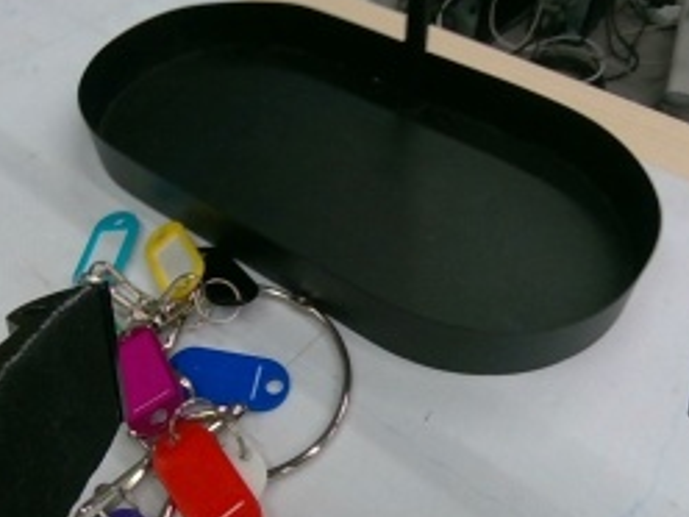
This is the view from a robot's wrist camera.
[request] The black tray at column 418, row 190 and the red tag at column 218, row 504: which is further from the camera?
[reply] the black tray
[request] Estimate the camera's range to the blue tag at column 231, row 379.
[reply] approximately 227 mm
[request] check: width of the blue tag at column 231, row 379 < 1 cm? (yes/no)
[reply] no
